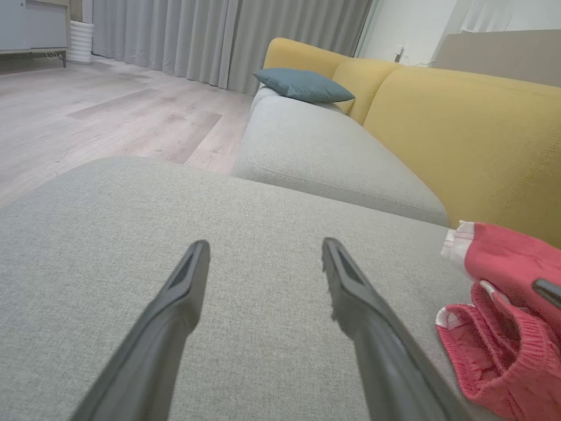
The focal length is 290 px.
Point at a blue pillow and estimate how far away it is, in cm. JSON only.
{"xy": [303, 85], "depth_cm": 161.8}
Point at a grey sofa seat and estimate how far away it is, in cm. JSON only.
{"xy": [335, 157], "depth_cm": 74.5}
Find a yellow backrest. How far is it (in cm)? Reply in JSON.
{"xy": [504, 141], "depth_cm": 65.5}
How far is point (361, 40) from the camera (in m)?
3.079
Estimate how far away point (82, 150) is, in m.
1.216
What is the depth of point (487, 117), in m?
0.725
